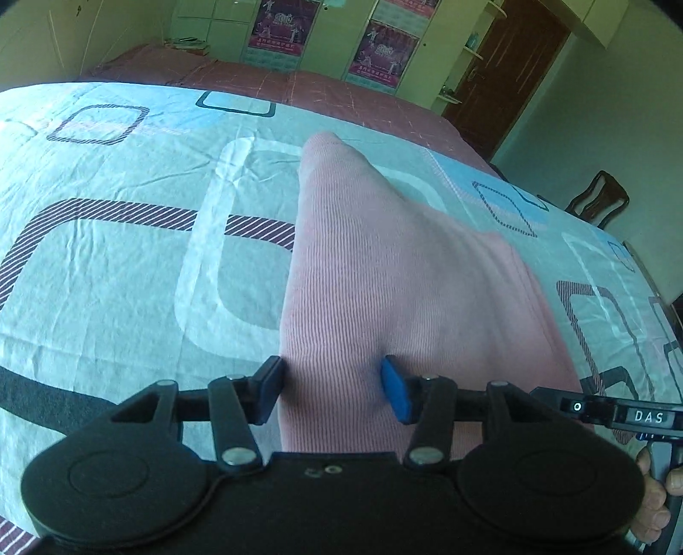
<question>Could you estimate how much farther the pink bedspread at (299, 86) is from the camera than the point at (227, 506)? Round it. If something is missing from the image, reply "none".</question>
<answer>approximately 117 cm</answer>
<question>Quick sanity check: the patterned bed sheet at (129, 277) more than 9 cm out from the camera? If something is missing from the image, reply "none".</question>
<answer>yes</answer>
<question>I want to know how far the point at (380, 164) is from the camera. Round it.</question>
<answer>approximately 36 cm</answer>
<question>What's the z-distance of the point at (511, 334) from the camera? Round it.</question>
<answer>approximately 20 cm</answer>
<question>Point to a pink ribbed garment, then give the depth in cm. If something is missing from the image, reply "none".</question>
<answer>(385, 277), 17 cm</answer>
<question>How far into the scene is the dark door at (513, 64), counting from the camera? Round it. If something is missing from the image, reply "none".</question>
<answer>approximately 215 cm</answer>
